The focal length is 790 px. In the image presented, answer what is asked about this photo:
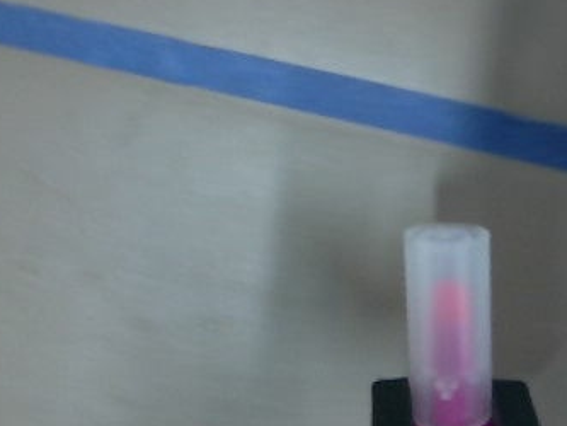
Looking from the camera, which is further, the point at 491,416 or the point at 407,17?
the point at 407,17

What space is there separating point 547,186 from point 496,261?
0.021 meters

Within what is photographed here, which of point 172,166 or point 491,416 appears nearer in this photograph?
point 491,416

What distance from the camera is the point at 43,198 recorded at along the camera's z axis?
193 mm

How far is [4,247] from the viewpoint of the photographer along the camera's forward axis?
197 millimetres

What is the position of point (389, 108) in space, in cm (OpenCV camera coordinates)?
(2.3, -2.3, 17.4)

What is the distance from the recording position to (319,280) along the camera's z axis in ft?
0.608

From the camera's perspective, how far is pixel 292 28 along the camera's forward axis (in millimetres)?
174

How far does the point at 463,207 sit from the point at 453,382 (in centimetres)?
4.9

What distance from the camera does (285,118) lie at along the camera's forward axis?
0.178m

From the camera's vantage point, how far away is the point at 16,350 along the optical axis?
0.665ft

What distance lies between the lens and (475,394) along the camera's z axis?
0.140 m

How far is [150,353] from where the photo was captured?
0.197 metres

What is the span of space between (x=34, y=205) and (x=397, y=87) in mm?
89

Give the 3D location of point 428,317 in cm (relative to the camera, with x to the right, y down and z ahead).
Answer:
(2.6, 1.9, 13.9)

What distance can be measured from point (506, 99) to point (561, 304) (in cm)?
4.9

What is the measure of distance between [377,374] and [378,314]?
15mm

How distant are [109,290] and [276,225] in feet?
0.141

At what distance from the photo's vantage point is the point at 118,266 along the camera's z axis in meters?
0.193

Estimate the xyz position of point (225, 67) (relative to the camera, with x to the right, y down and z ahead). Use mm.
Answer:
(-13, -33, 178)

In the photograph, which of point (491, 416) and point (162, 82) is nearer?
point (491, 416)
